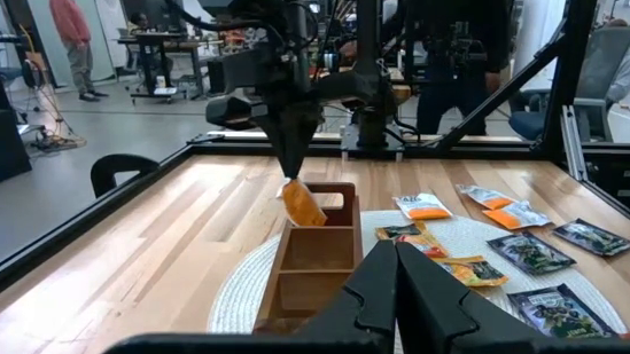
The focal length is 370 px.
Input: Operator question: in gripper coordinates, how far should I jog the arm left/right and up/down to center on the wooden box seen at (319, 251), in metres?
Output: 0.059 m left, 0.127 m down
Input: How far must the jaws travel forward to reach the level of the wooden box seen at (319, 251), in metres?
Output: 0.242 m
